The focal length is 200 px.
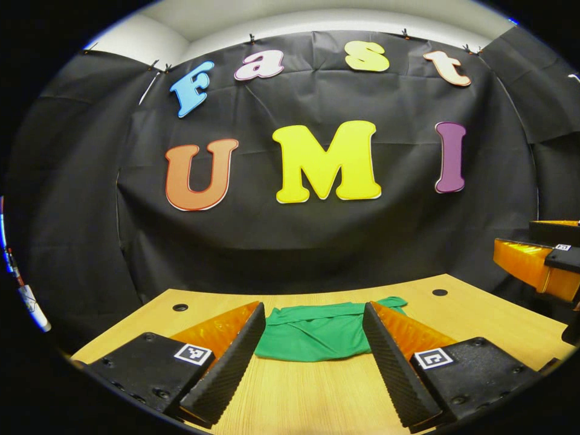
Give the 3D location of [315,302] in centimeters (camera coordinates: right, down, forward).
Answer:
(7.5, 30.3, 54.7)

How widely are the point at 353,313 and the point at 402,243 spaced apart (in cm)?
34.5

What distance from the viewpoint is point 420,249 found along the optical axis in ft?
1.96

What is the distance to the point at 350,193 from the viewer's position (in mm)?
602

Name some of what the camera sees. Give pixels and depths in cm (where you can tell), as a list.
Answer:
- light wooden table [317, 399]
- green cloth shirt [313, 333]: 38.5 cm

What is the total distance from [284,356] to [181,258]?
1.884 ft

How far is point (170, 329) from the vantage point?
0.37m

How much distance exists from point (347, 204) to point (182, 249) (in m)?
0.64

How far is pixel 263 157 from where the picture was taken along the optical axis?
0.66 meters

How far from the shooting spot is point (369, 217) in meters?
0.59

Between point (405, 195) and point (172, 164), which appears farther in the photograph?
point (172, 164)

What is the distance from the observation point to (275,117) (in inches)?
24.53

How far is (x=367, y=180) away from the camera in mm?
586

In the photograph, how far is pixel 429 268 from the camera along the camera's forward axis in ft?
1.96

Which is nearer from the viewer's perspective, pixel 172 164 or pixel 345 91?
pixel 345 91

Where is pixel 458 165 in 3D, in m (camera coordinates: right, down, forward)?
(0.644, -0.239, 0.511)

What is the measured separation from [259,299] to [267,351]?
0.28 metres
